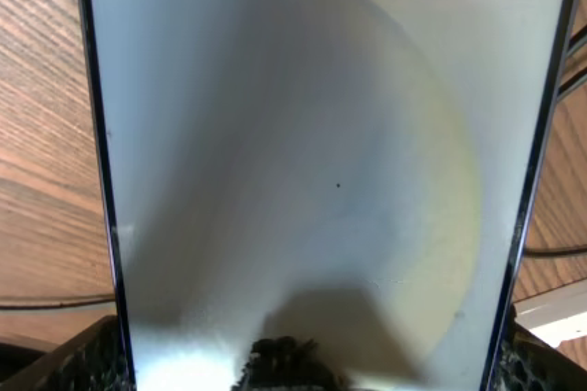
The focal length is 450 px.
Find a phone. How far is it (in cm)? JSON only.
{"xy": [325, 69], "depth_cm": 6.9}
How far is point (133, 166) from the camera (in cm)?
7.4
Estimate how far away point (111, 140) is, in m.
0.07
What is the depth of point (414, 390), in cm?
9.0
